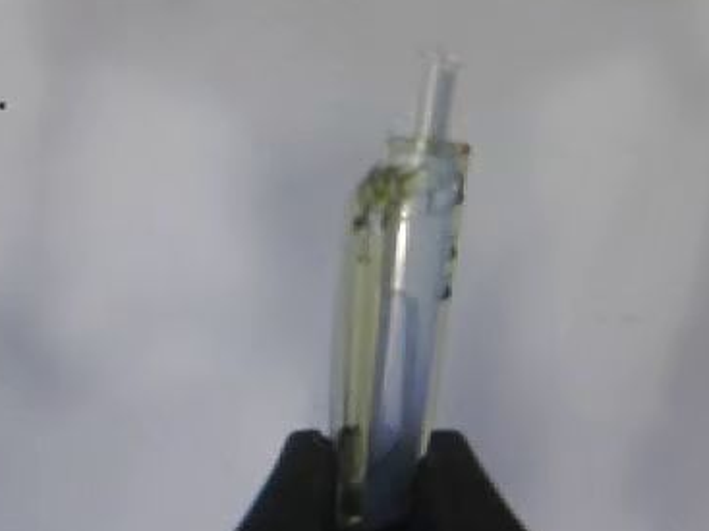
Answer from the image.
(1) Measure point (487, 404) to point (234, 358), straight line. Answer in millimetres.
Solution: 64
(2) Tell me how far it is between point (344, 197) and point (56, 51). Answer in millimetres.
Solution: 79
(3) Could you estimate how far point (458, 128) is from the camera? Answer in millimetres.
Solution: 231
(4) For this image, is point (56, 51) less than 490 mm away from the camera? Yes or no?
Solution: yes
(5) Depth reading at point (487, 404)? Answer in millimetres.
Solution: 234
(6) Where along the depth axis is point (655, 230), counting from the camera? Answer in millimetres.
Solution: 231
